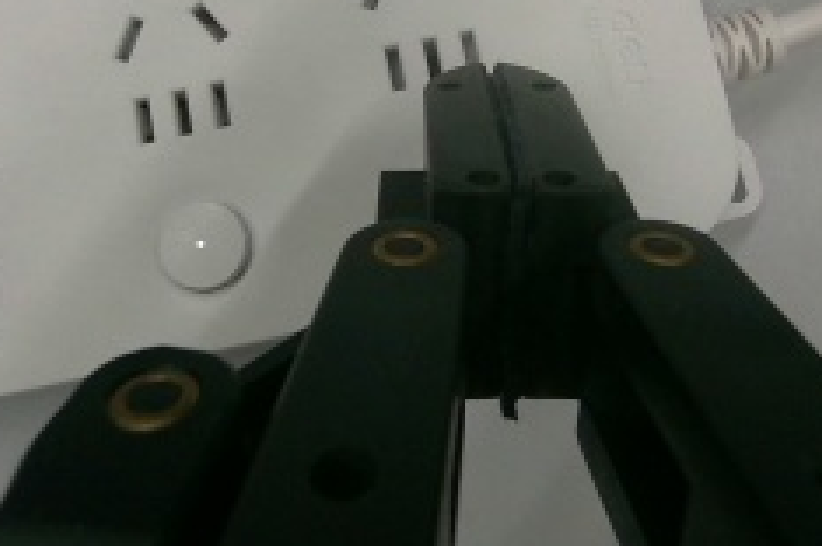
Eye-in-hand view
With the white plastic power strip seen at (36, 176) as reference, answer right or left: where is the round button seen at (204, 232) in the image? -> Right.
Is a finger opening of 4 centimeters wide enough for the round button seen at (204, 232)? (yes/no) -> Yes.
